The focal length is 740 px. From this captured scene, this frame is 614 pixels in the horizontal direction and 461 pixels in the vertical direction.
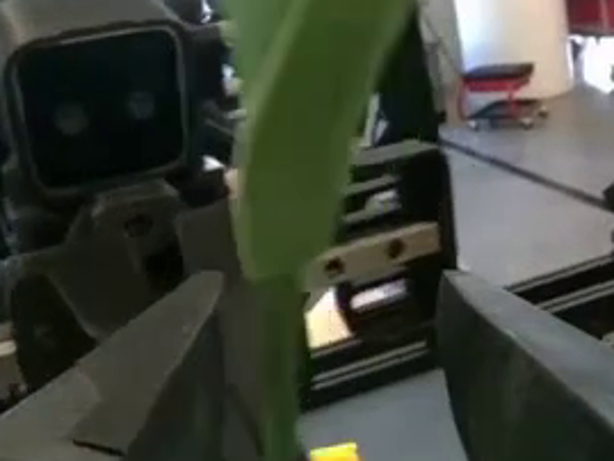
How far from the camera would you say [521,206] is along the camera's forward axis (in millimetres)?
3133

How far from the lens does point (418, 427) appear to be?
0.618 metres

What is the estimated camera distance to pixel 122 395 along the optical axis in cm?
6.9

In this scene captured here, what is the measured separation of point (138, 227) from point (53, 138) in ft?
0.118

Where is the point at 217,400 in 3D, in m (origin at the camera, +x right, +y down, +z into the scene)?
(-0.012, 0.022, 0.099)

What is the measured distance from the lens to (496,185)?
3403mm

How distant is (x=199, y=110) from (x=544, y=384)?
0.138 m

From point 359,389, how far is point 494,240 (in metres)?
2.299

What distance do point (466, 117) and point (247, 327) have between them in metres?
4.319

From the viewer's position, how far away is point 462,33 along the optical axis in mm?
4330

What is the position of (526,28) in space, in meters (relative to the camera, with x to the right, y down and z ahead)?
(1.235, -1.149, 4.198)

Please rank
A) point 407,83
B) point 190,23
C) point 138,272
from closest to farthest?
1. point 138,272
2. point 190,23
3. point 407,83

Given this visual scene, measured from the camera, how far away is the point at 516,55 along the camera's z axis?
424.6 centimetres

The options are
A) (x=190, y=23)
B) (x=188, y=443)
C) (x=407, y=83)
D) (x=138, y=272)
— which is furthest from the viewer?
(x=407, y=83)

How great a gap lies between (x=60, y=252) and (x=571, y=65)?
455.6 cm

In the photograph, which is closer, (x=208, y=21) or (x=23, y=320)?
(x=23, y=320)

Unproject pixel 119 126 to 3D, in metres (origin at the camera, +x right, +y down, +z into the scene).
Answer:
(-0.049, -0.027, 0.190)

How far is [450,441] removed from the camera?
597 millimetres

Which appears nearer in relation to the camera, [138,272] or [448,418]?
[138,272]

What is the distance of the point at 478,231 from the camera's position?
2970mm

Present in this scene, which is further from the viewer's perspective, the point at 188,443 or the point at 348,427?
the point at 348,427

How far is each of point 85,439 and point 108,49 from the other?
137 millimetres

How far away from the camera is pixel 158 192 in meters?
0.184
